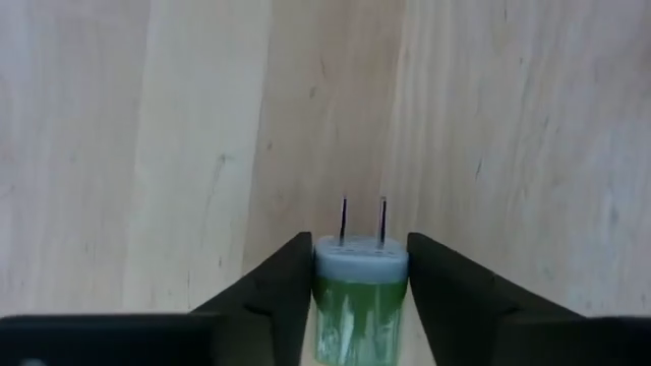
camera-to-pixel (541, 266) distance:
0.11 metres.
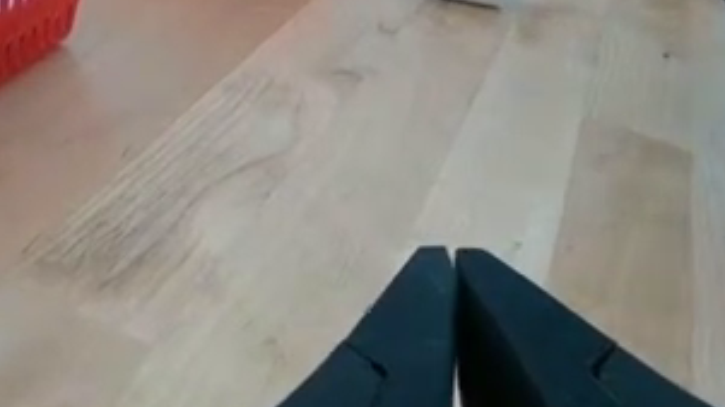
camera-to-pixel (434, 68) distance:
0.34 metres.
